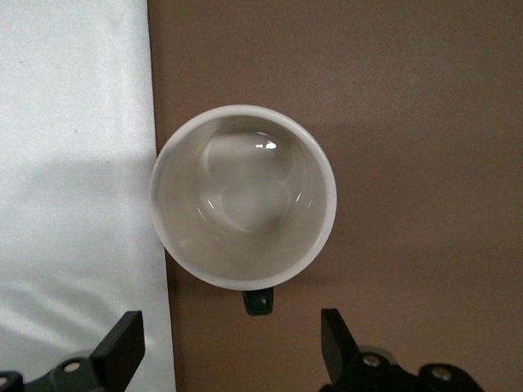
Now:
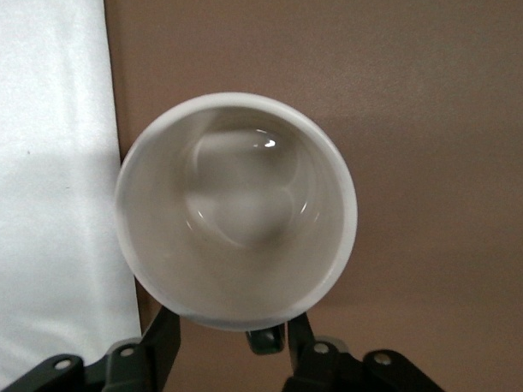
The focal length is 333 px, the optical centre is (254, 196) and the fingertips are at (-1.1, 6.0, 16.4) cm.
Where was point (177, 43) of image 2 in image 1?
[208, 39]
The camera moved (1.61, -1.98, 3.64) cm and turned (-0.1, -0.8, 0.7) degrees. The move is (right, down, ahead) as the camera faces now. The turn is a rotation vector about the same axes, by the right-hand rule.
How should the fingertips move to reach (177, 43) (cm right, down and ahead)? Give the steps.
In image 1: (208, 39)
Lens distortion: small
Without the rotation = (208, 39) rotated by (0.1, 0.8, -0.7) degrees = (211, 39)
Disparity in x = 211 - 177 = 34 px
Pixels from centre = 211 - 254 = -43 px
Depth = (focal length × move right - pixels from centre × move ahead) / disparity = (333 × 1.61 - (-43) × 3.64) / 34 = (536.13 - (-156.52)) / 34 = 692.65 / 34 = 20.4 cm
Right of the camera ≈ -4.8 cm
Down from the camera ≈ -9.5 cm
Offset = (right, down, depth) - fingertips = (-4.8, -9.5, 20.4) - (-1.1, 6.0, 16.4) = (-3.7, -15.5, 4.0) cm
Between the fingers? no
